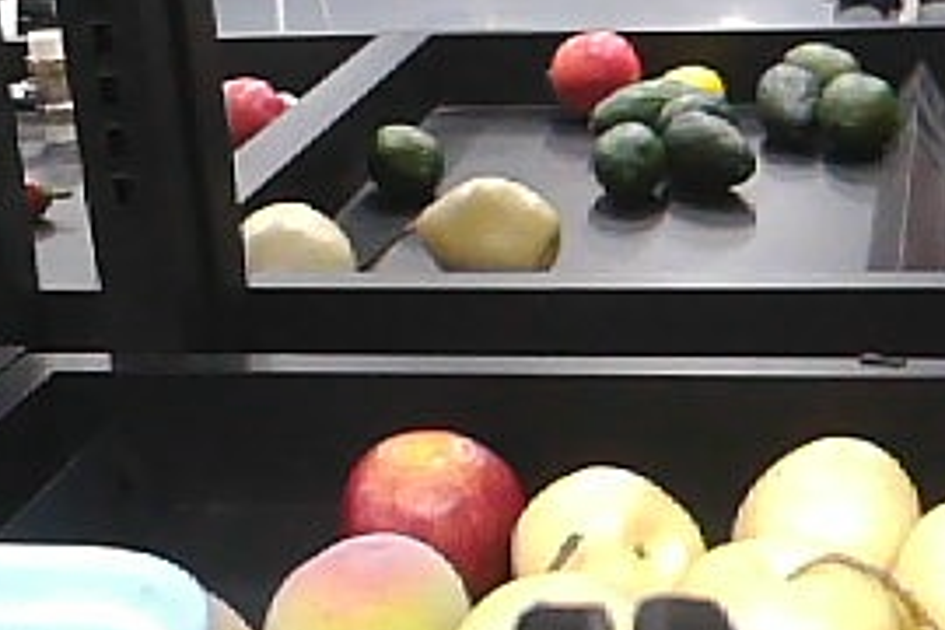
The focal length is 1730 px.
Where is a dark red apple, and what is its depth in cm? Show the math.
Position in the image: (596, 61)
Edge pixels: (553, 92), (628, 41)
Span in pixels = sqrt((628 - 553)^2 + (92 - 41)^2) = 91 px
Physical span: about 8.0 cm
Distance from the camera = focal length * physical span / span in pixels = 1730 * 8.0 / 91 = 152.1 cm
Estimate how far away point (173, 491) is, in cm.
83.9
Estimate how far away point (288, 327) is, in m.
0.921
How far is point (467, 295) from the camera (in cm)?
90.8
